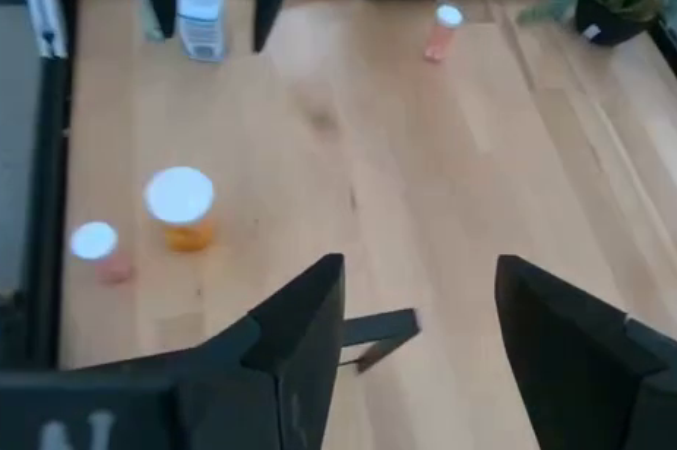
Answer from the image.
Prompt: Determine the axial distance between the fingertips and the white bottle at 201,10.
(A) 8 cm
(B) 4 cm
(C) 36 cm
(D) 17 cm
Response: C

Prompt: Sideways and up-down adjustment to point the claw at the white bottle at 201,10?
(A) 17 cm to the left / 7 cm up
(B) 17 cm to the left / 7 cm down
(C) 17 cm to the right / 7 cm down
(D) 17 cm to the right / 7 cm up
Response: A

